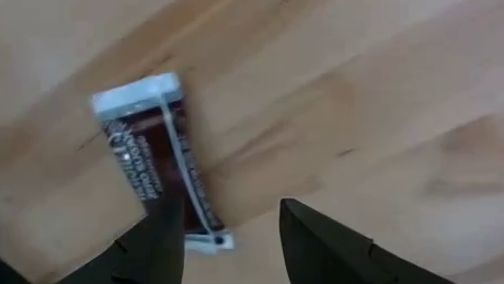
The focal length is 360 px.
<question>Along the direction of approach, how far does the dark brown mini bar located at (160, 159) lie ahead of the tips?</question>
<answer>Roughly 25 millimeters.</answer>
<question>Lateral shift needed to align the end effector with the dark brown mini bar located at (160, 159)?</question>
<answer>25 millimeters to the left.</answer>
